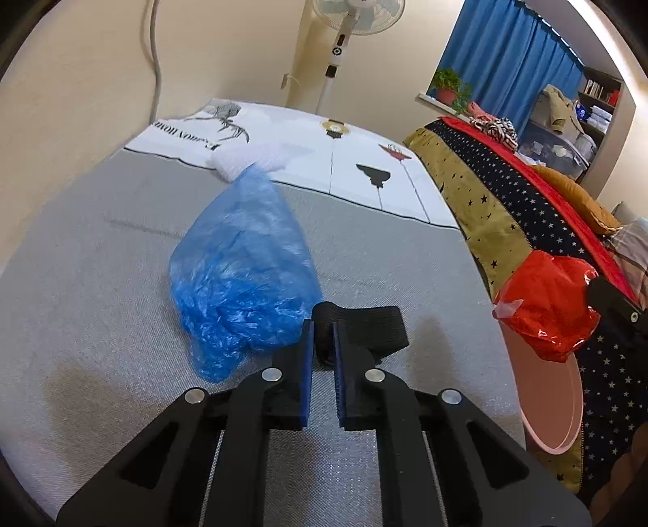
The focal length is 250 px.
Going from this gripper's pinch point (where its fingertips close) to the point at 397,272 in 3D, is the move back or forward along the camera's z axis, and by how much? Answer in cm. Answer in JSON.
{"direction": "forward", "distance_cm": 8.4}

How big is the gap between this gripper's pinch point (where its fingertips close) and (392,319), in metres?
0.038

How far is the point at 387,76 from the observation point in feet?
3.628

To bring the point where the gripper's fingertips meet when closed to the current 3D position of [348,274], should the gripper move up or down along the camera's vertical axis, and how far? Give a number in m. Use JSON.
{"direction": "up", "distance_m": 0.027}

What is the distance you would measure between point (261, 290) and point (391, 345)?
2.86 inches

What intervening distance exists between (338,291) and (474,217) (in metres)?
0.560

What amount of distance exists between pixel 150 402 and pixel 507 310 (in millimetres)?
204

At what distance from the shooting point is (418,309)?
7.47 inches

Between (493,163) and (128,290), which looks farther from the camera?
(493,163)

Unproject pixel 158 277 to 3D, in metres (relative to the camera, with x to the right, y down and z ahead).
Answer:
(-0.113, 0.008, 0.143)

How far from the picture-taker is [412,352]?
15.9cm

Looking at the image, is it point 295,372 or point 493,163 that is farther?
point 493,163

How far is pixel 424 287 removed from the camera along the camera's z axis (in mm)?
210

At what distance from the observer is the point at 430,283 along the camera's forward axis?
0.708 ft

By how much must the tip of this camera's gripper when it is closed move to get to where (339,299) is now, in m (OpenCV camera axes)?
(0.011, -0.010, 0.046)

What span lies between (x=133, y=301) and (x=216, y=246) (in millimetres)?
74

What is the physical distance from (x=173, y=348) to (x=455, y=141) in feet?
3.102

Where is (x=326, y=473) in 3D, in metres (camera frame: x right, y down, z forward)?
(0.001, 0.105, 0.094)

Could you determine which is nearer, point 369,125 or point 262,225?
point 262,225

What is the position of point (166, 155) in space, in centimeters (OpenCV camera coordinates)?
(-19.3, -13.5, 24.0)

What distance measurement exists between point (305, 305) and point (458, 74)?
2.347 m

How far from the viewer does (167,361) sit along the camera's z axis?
111 mm

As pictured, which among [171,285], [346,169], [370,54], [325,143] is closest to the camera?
[171,285]

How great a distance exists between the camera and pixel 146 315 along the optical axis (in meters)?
0.123

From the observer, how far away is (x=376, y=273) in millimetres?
206

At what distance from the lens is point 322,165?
1.068ft

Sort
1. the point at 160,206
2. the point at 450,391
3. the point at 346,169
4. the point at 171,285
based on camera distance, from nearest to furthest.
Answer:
the point at 450,391
the point at 171,285
the point at 160,206
the point at 346,169
